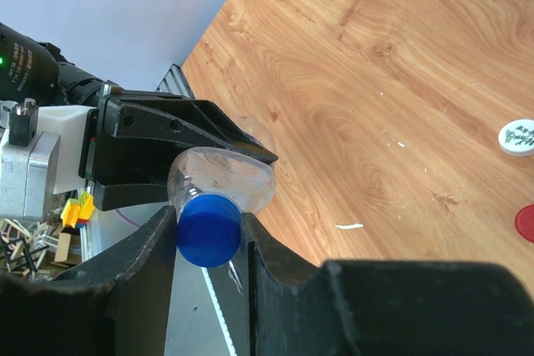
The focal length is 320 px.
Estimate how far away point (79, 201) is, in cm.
96.2
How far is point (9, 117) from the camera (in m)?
0.158
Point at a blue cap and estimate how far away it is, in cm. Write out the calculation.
Pixel: (207, 232)
Opposite edges: (208, 194), (208, 267)
Apparent span = 267 - 194 = 73 px
True span ≈ 3.1 cm
Depth = focal length · true span / apparent span = 320 · 3.1 / 73 = 13.6 cm
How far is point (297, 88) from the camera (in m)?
0.475
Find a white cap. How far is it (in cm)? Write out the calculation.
Pixel: (518, 137)
Opposite edges: (518, 120), (518, 156)
Apparent span = 156 - 120 = 36 px
True span ≈ 3.1 cm
Depth = focal length · true span / apparent span = 320 · 3.1 / 36 = 27.6 cm
